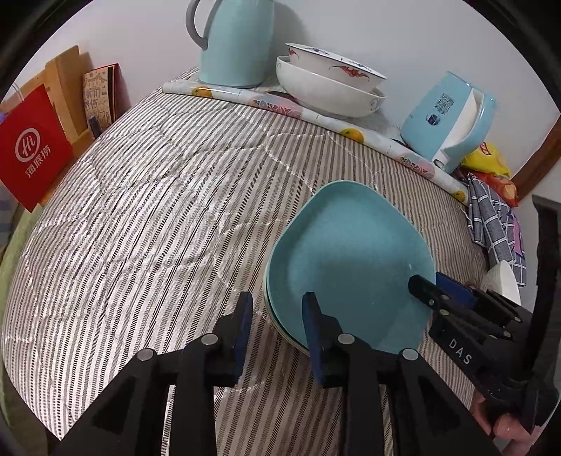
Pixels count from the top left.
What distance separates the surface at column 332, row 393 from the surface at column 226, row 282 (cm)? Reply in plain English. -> The actual distance between the surface at column 332, row 393 and the surface at column 226, row 282 is close to 12.5 cm.
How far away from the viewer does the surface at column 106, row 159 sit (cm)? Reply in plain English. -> The surface at column 106, row 159 appears at a camera distance of 19.5 cm.
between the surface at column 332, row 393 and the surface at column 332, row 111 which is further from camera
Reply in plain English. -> Of the surface at column 332, row 393 and the surface at column 332, row 111, the one sitting further away is the surface at column 332, row 111.
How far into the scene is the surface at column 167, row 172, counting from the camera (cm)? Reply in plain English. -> The distance between the lens and the surface at column 167, row 172 is 20.3 cm.
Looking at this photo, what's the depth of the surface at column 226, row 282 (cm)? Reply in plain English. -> The scene depth at the surface at column 226, row 282 is 16.5 cm.
